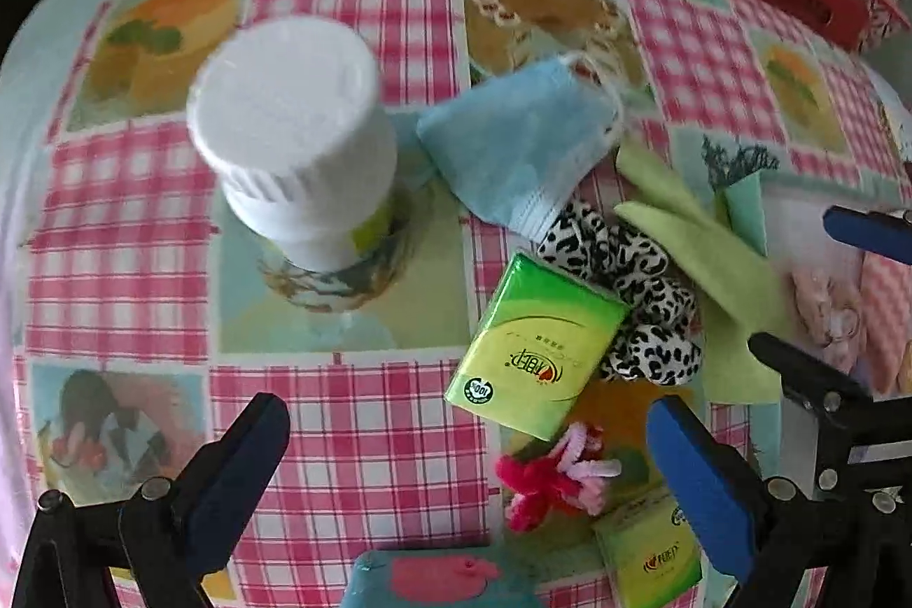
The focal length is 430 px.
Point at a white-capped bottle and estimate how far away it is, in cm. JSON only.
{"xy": [299, 145], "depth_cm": 8.8}
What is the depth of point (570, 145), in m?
0.189
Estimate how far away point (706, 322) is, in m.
0.200
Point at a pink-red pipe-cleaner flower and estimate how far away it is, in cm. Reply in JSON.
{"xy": [554, 478], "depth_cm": 16.1}
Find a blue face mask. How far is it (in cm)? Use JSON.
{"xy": [523, 145], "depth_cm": 18.1}
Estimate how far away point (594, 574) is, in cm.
17.3
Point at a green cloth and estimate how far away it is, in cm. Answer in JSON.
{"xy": [712, 271], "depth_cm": 17.0}
